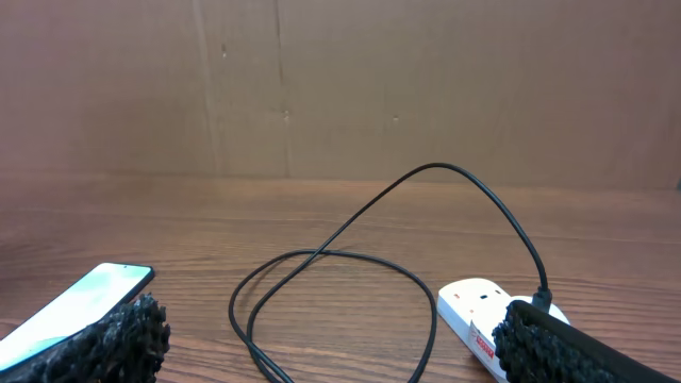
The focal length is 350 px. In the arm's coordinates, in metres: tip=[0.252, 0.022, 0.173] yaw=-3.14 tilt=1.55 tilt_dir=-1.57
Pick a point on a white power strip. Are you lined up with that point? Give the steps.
White power strip: at (474, 301)
Where the gripper would land, going straight down: below the picture
Gap right in the picture ≈ 0.122 m
Gap up in the picture ≈ 0.172 m
Picture right, in the arm's axes = (cos(yaw), sin(yaw)) = (cos(-3.14), sin(-3.14)) = (-1.000, -0.002)
Picture up, in the arm's axes = (-sin(yaw), cos(yaw)) = (0.002, -1.000)
Move = gap right × picture right + gap up × picture up = 0.122 × (-1.000, -0.002) + 0.172 × (0.002, -1.000) = (-0.122, -0.172) m
Goal = tip + move = (0.252, 0.022) + (-0.122, -0.172) = (0.130, -0.150) m
Length of the move = √((-0.122)² + (-0.172)²) = 0.211 m
Lined up (within 0.02 m)? 0.211 ≥ 0.02, so no
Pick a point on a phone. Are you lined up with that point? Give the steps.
Phone: at (114, 282)
Where the gripper would land, going straight down: below the picture
Gap right in the picture ≈ -0.252 m
Gap up in the picture ≈ 0.223 m
Picture right, in the arm's axes = (cos(yaw), sin(yaw)) = (cos(-3.14), sin(-3.14)) = (-1.000, -0.002)
Picture up, in the arm's axes = (-sin(yaw), cos(yaw)) = (0.002, -1.000)
Move = gap right × picture right + gap up × picture up = -0.252 × (-1.000, -0.002) + 0.223 × (0.002, -1.000) = (0.252, -0.222) m
Goal = tip + move = (0.252, 0.022) + (0.252, -0.222) = (0.504, -0.200) m
Length of the move = √(0.252² + (-0.222)²) = 0.336 m
Lined up (within 0.02 m)? 0.336 ≥ 0.02, so no
